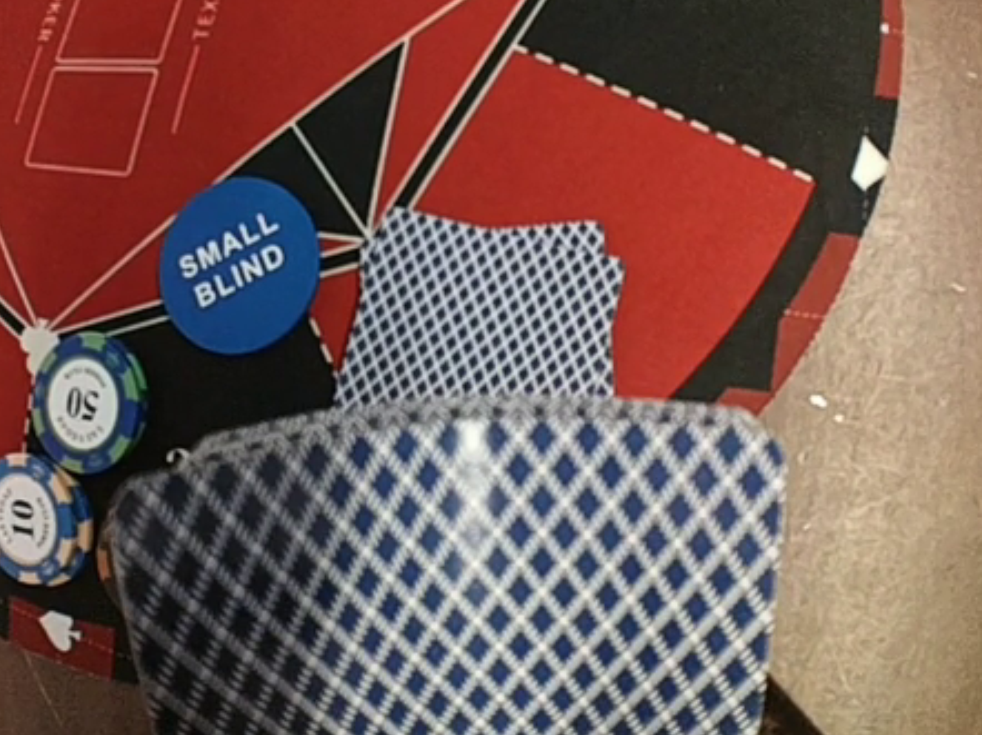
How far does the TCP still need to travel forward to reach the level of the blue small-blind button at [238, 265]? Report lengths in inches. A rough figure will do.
4 inches or so.
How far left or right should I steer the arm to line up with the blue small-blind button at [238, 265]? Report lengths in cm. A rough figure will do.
Maybe 7 centimetres to the left.
